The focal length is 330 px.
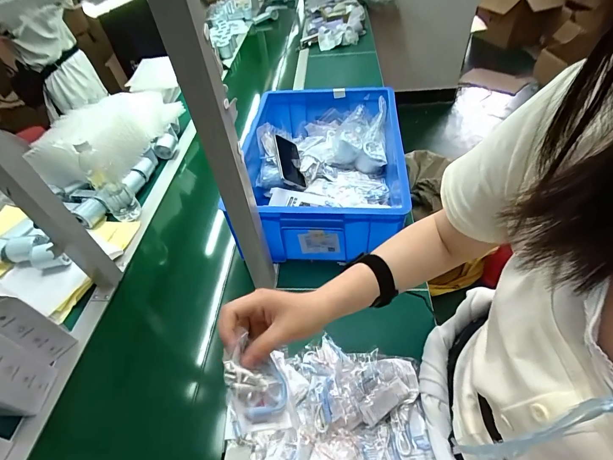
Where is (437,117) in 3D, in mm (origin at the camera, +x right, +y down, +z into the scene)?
(893, -766, 2254)

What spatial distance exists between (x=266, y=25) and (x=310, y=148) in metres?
1.08

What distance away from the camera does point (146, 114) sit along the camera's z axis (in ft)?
3.31

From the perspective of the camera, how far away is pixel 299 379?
524mm

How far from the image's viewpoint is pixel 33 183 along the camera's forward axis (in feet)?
1.67

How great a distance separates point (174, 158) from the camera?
101.9 centimetres

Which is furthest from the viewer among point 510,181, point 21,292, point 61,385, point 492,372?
point 21,292

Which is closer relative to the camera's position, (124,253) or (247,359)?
(247,359)

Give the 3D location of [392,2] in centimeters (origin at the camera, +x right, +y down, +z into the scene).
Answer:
(42.9, -113.9, 166.1)

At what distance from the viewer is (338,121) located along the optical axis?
0.89 metres

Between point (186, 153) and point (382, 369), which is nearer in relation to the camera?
point (382, 369)

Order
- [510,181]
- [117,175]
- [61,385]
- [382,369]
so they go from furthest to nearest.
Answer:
[117,175], [61,385], [382,369], [510,181]

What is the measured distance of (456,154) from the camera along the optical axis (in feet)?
7.09

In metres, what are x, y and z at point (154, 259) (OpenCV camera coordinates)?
(-0.435, 0.084, 0.951)

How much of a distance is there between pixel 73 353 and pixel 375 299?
1.926 feet

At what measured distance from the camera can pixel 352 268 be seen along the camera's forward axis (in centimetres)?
38.9

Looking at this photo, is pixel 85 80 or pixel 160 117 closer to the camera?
pixel 160 117

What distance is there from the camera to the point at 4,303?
497 mm

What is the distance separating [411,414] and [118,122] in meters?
0.90

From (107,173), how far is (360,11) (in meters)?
1.22

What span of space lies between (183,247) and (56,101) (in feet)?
2.52

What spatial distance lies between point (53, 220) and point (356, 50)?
134.2 centimetres

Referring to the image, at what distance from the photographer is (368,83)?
1.73 metres
